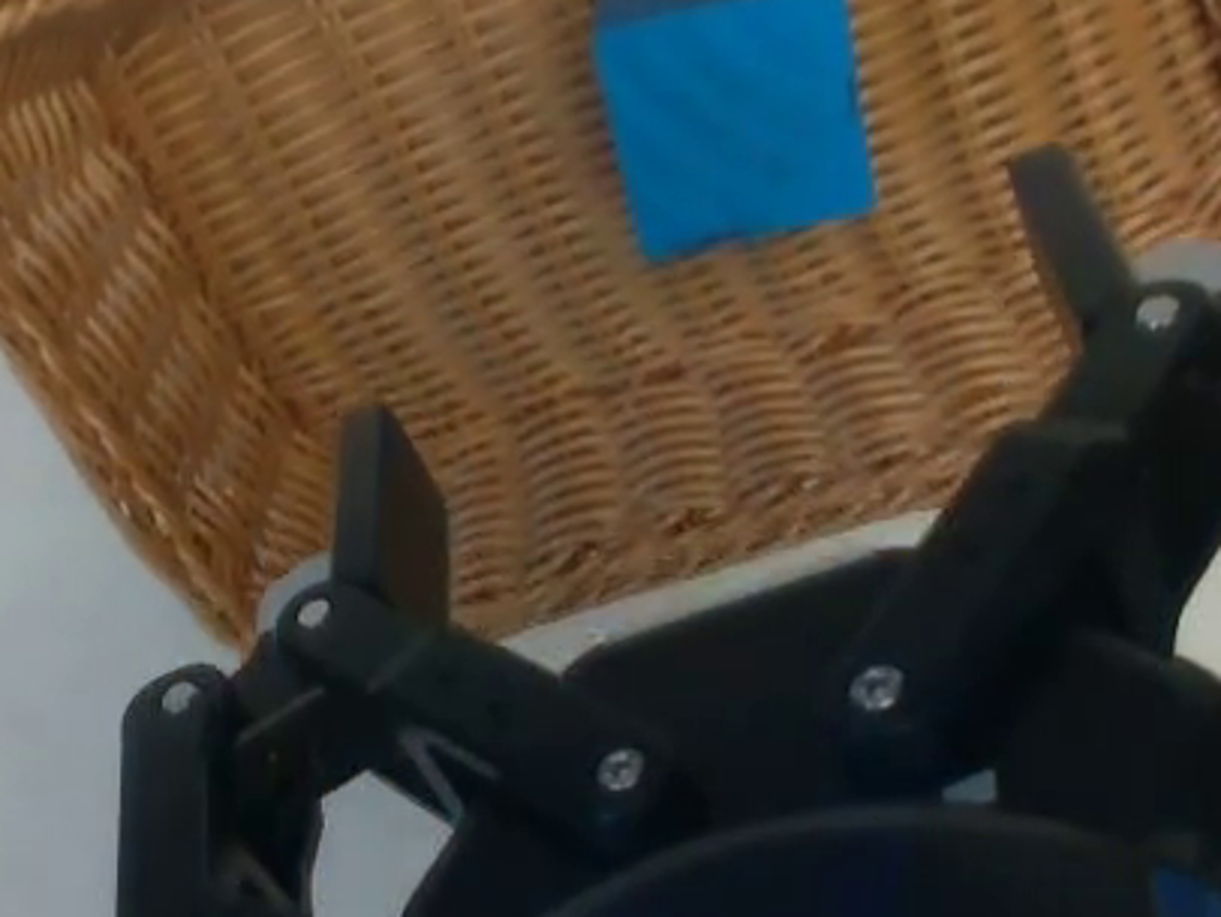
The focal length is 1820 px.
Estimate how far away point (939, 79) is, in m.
0.419
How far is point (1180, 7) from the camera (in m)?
0.408
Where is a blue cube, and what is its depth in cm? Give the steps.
Position in the image: (726, 37)
Edges: (607, 118), (856, 61)
Apparent size = √((856 − 607)² + (118 − 61)²) = 255 px
Physical size ≈ 5.0 cm
Depth = focal length × physical size ÷ apparent size = 1820 × 5.0 ÷ 255 = 35.7 cm
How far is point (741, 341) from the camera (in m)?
0.460
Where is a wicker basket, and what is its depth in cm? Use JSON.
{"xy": [251, 151], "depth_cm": 44.0}
